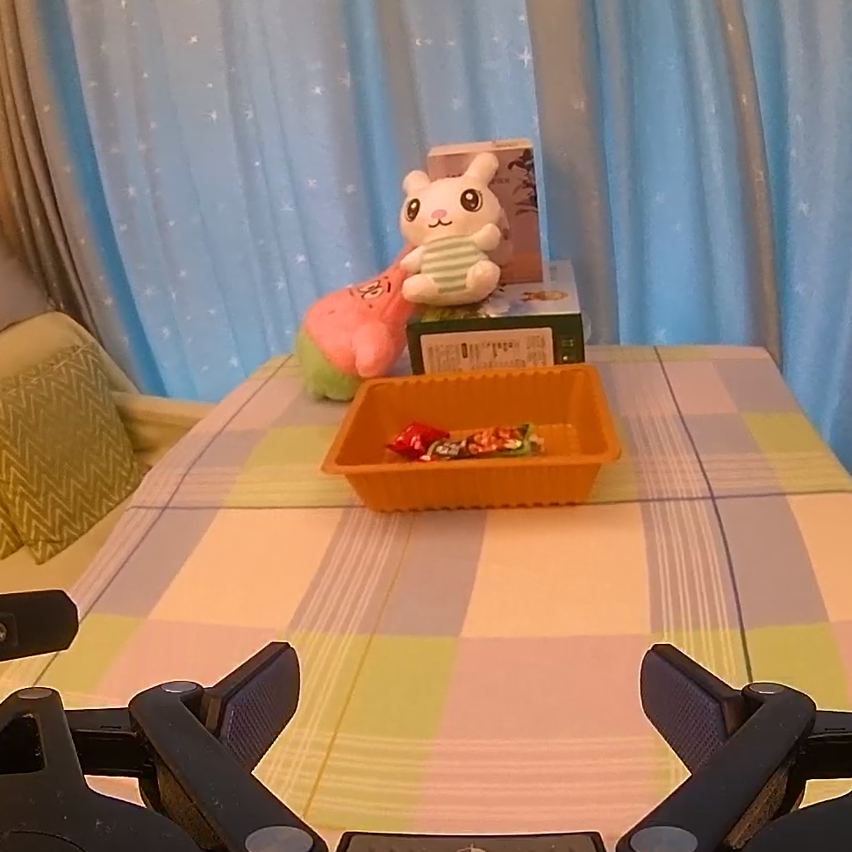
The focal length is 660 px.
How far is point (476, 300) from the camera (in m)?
0.762
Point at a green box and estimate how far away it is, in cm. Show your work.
Position in the image: (523, 326)
Edge pixels: (408, 324), (580, 311)
Size in the image = √((580 - 408)² + (324 - 311)²) = 172 px
Actual size ≈ 19.5 cm
Depth = focal length · actual size / size in the image = 660 · 19.5 / 172 = 74.8 cm
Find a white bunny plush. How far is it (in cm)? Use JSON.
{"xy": [454, 219], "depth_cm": 70.4}
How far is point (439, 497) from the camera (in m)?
0.619
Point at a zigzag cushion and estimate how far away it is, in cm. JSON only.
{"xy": [50, 441], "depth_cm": 120.4}
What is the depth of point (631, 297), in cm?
99.3
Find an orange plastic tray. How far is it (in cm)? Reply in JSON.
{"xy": [562, 398], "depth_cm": 73.5}
